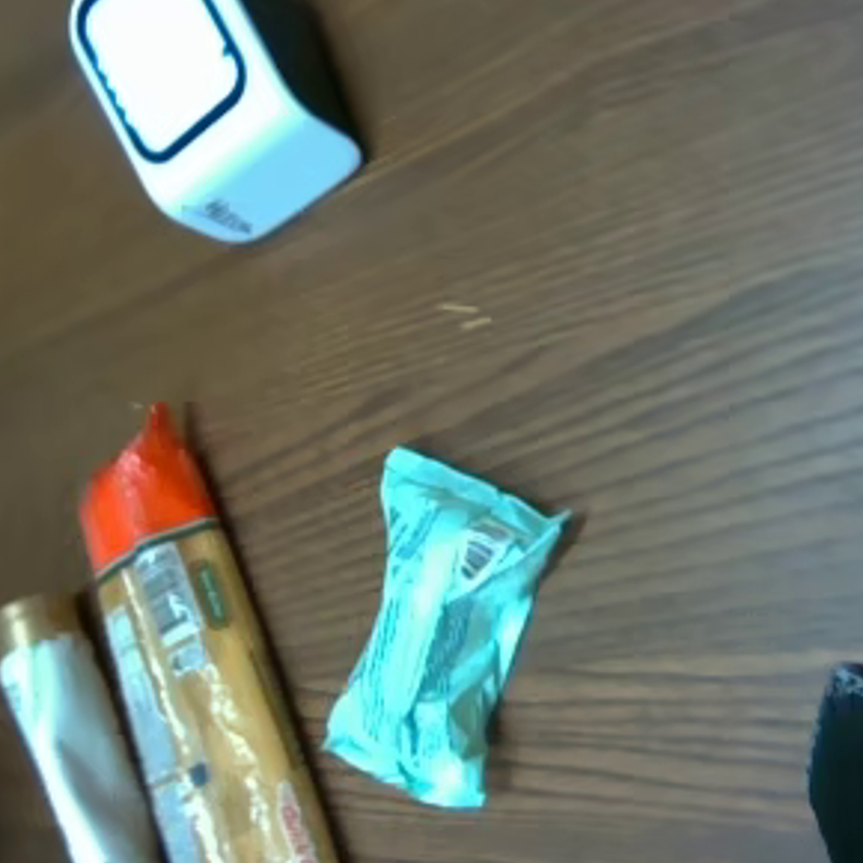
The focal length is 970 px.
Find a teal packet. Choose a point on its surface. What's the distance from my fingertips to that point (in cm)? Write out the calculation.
Where the fingertips would meet: at (337, 716), depth ≈ 9.5 cm
Teal packet: at (471, 543), depth ≈ 35.6 cm
Ahead = object depth − fingertip depth = 35.6 − 9.5 = 26.1 cm
Right of the fingertips ≈ 4.9 cm
Down from the fingertips ≈ 3.2 cm
Distance = √(ahead² + right² + down²) = √(26.1² + 4.9² + 3.2²) = 26.7 cm
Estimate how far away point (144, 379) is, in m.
0.530
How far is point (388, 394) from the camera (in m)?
0.424
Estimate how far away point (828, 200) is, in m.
0.317
